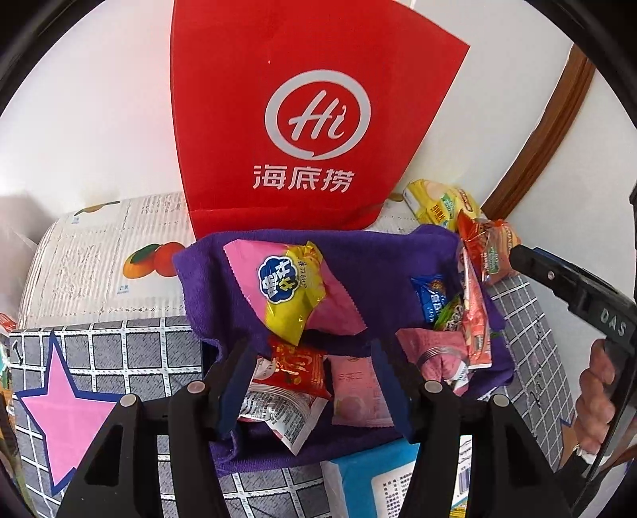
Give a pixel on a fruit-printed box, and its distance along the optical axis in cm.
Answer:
(107, 259), 21.5 cm

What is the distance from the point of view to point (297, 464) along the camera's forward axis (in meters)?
0.135

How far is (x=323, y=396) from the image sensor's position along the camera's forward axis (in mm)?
163

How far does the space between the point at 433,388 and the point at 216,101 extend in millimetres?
205

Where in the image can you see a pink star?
(66, 403)

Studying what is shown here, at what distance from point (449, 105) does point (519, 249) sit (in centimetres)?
30.7

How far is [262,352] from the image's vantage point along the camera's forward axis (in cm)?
20.6

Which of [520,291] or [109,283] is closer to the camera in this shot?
[109,283]

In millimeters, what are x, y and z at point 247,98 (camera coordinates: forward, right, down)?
(134, -46, -126)

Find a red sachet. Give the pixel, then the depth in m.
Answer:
[296,368], 0.167 m

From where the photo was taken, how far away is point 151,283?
21.8cm

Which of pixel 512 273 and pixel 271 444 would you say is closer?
pixel 271 444

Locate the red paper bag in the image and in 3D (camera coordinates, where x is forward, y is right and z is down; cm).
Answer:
(314, 119), at (16.2, 0.1, -12.2)

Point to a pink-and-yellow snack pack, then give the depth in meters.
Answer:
(294, 287), 0.189 meters

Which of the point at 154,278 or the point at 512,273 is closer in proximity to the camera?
the point at 154,278

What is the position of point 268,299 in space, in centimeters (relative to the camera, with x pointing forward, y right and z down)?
(19.0, -3.5, 1.8)

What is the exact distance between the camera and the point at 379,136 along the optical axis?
18.7cm

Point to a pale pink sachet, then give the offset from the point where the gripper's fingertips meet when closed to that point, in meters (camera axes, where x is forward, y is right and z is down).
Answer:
(356, 392), offset (0.052, 0.035, 0.060)

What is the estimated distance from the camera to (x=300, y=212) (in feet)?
0.838

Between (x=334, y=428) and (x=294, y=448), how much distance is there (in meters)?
0.050

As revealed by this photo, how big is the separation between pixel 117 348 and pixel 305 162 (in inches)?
9.76

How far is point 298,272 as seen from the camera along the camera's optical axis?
190 mm

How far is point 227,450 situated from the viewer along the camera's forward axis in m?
0.124
